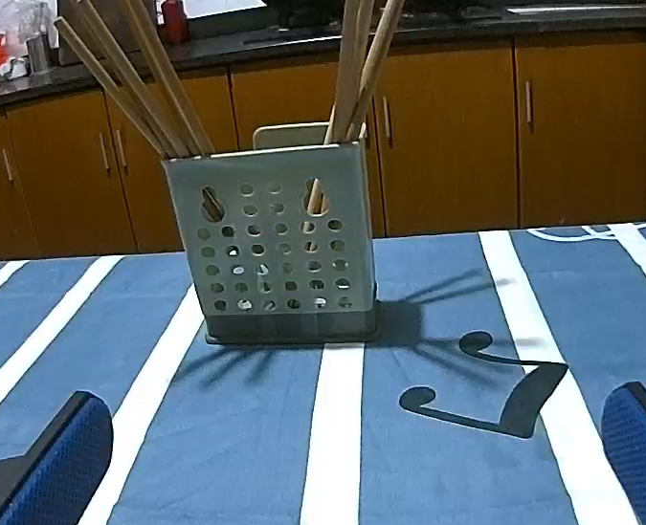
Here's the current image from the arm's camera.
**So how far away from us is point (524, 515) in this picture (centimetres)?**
about 25.7 centimetres

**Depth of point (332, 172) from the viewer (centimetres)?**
about 36.9 centimetres

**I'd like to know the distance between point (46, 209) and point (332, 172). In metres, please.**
about 1.687 metres

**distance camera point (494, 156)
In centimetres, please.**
about 156.4 centimetres

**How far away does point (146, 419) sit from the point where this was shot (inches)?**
about 14.3 inches

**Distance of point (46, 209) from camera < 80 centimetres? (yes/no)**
no

